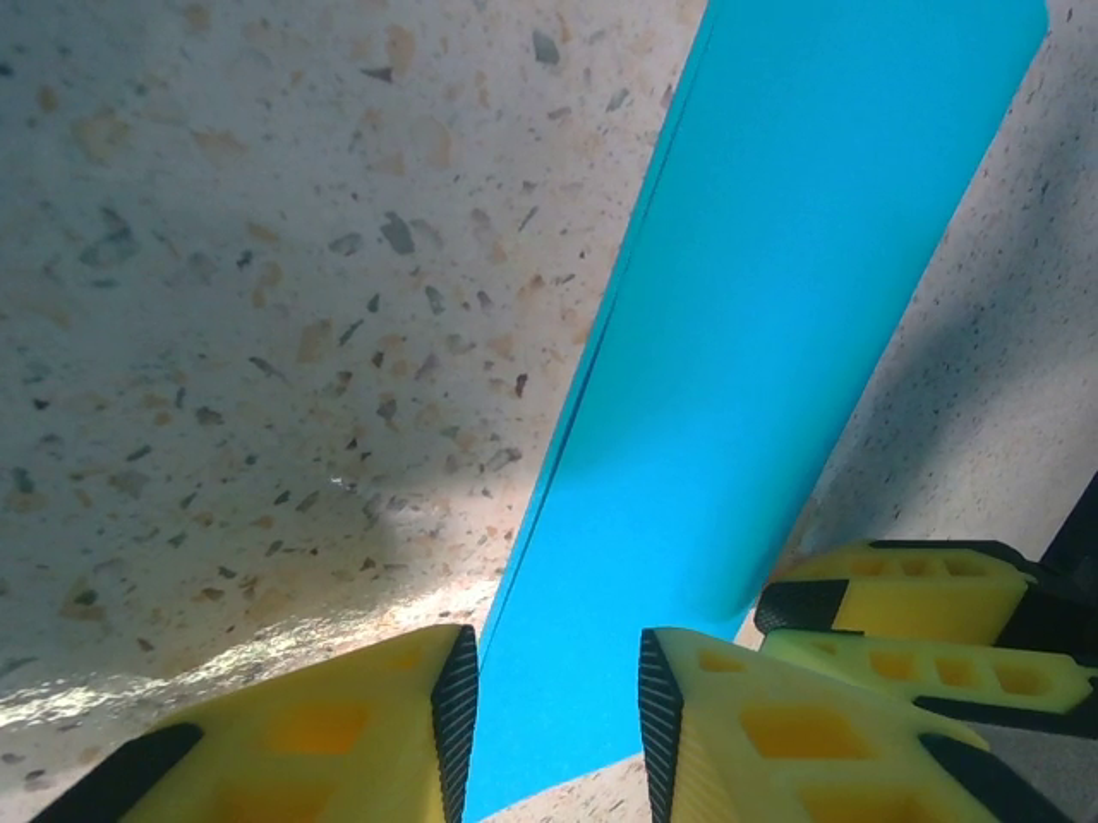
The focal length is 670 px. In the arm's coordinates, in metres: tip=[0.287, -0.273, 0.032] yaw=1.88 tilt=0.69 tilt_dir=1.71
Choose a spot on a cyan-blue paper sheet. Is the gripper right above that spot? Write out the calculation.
Cyan-blue paper sheet: at (829, 129)
Spot straight below the gripper: (475, 567)
Error right in the image ≈ 0.074 m
Error up in the image ≈ 0.057 m
Image right, in the arm's axes = (cos(yaw), sin(yaw)) = (cos(1.88), sin(1.88)) = (-0.304, 0.953)
Image up, in the arm's axes = (-sin(yaw), cos(yaw)) = (-0.953, -0.304)
Move = error right × image right + error up × image up = 0.074 × (-0.304, 0.953) + 0.057 × (-0.953, -0.304) = (-0.077, 0.053) m
Goal = tip + move = (0.287, -0.273) + (-0.077, 0.053) = (0.210, -0.220) m
Length of the move = √((-0.077)² + 0.053²) = 0.093 m
Lined up (within 0.02 m)? 0.093 ≥ 0.02, so no
